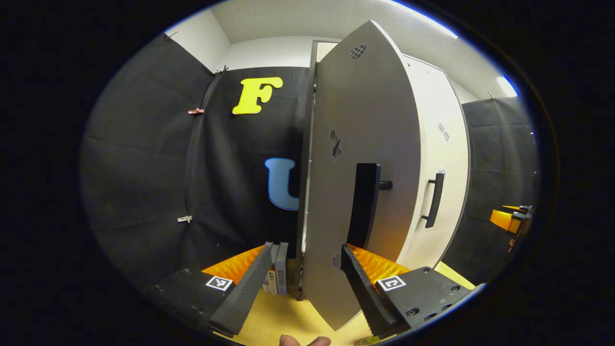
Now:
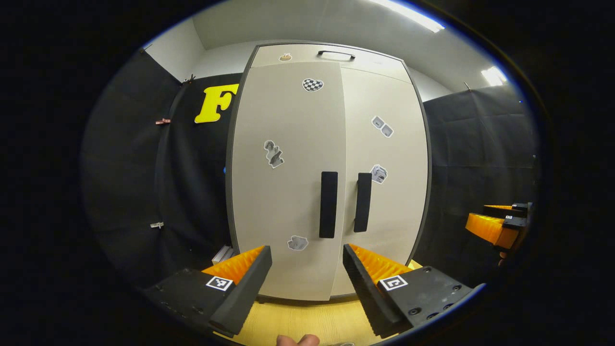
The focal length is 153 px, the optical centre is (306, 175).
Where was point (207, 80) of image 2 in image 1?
[242, 72]
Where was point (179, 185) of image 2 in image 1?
[213, 178]
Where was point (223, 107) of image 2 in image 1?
[263, 100]
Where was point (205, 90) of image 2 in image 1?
[243, 82]
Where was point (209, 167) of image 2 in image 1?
[248, 160]
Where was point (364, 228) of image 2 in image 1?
[432, 225]
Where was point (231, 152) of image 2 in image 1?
[308, 143]
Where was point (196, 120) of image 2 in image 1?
[234, 111]
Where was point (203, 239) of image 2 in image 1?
[235, 234]
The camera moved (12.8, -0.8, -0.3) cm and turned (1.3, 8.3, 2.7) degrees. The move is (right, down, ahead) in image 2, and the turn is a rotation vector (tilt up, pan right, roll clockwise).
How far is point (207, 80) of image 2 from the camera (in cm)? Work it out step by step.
Same point in image 1: (242, 72)
Lens distortion: too large to triangulate
Depth ≈ 77.3 cm
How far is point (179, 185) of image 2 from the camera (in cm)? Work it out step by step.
Same point in image 1: (213, 178)
Lens distortion: too large to triangulate
Depth ≈ 71.4 cm
